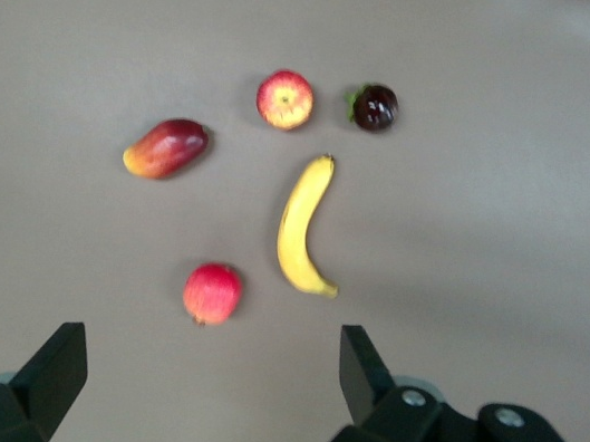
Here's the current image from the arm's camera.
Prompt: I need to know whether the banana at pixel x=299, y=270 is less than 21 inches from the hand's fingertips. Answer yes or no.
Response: yes

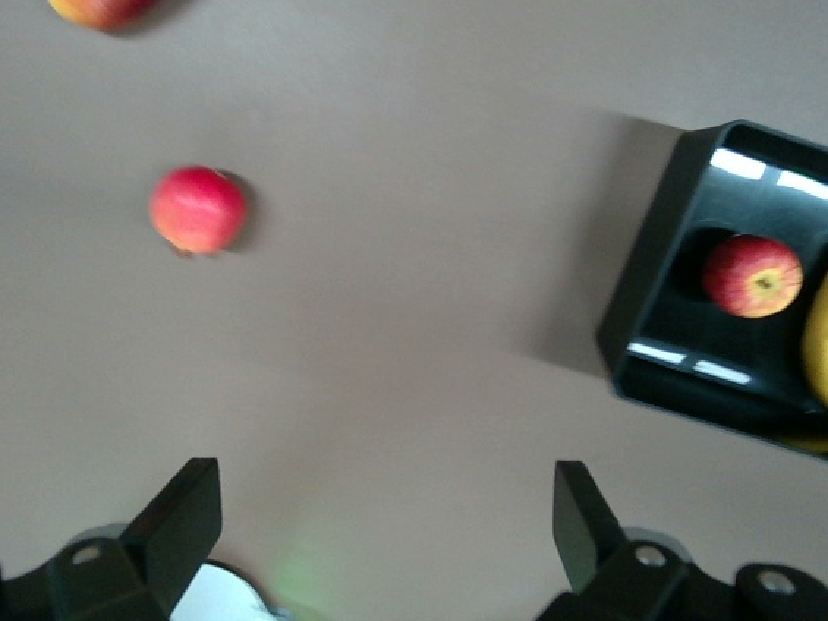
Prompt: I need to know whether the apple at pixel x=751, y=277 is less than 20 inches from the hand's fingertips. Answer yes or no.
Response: yes

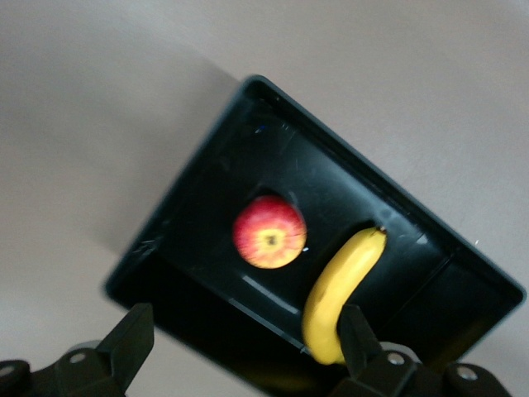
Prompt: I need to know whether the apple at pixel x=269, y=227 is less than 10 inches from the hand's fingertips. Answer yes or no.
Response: yes

